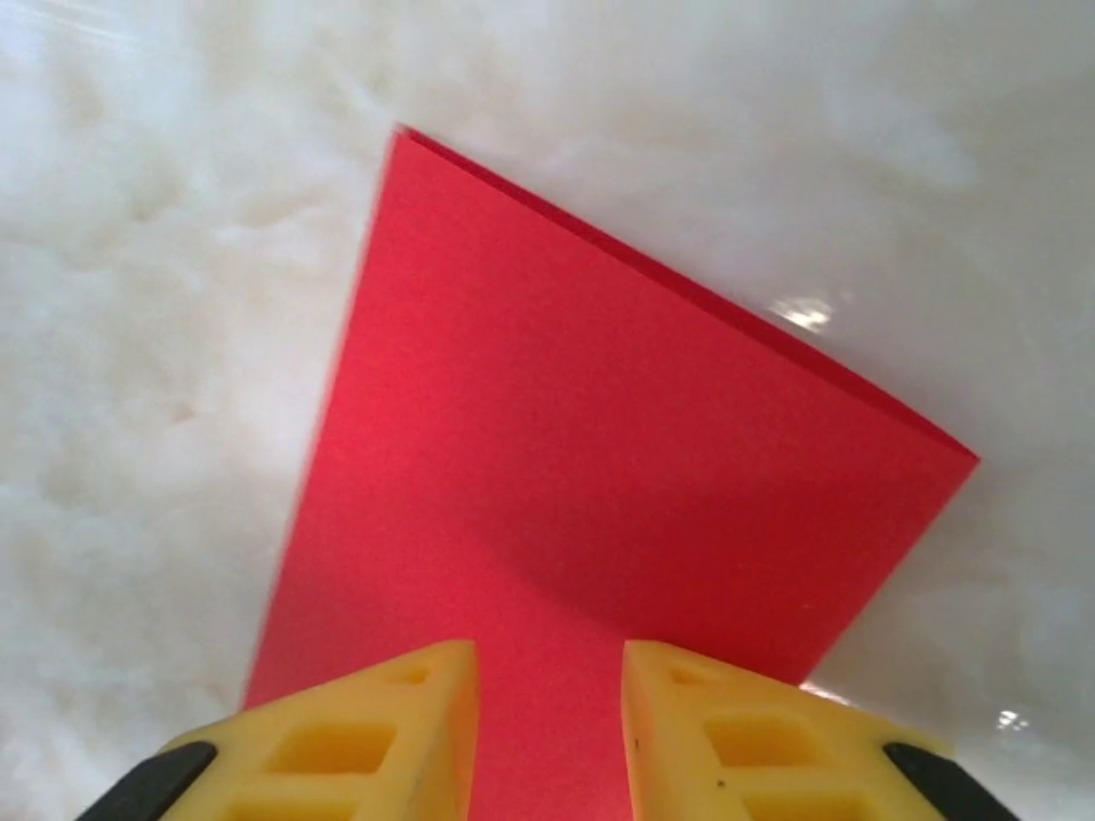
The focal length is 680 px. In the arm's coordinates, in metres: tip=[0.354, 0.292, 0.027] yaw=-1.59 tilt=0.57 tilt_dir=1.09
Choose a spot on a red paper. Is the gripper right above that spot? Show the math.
Red paper: at (579, 457)
Spot straight below the gripper: (601, 621)
Gap right in the picture ≈ -0.004 m
Gap up in the picture ≈ 0.027 m
Picture right, in the arm's axes = (cos(yaw), sin(yaw)) = (cos(-1.59), sin(-1.59)) = (-0.019, -1.000)
Picture up, in the arm's axes = (-sin(yaw), cos(yaw)) = (1.000, -0.019)
Move = gap right * picture right + gap up * picture up = -0.004 * (-0.019, -1.000) + 0.027 * (1.000, -0.019) = (0.027, 0.003) m
New position = tip + move = (0.354, 0.292) + (0.027, 0.003) = (0.381, 0.295) m
Length of the move = sqrt(0.027^2 + 0.003^2) = 0.027 m
Lined up (within 0.02 m)? 0.027 >= 0.02, so no
